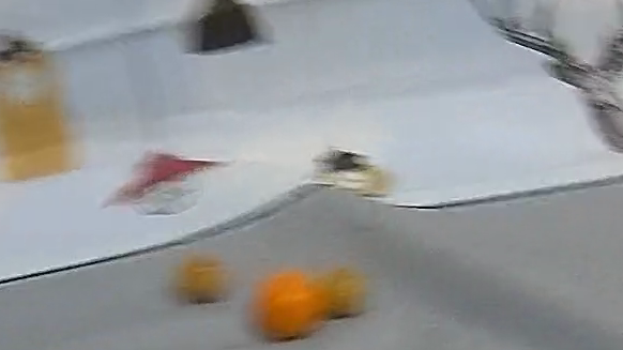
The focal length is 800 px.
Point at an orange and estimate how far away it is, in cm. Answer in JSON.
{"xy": [290, 304], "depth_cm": 42.6}
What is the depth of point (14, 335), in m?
0.45
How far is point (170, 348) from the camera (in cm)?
43.5
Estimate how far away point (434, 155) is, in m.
0.59
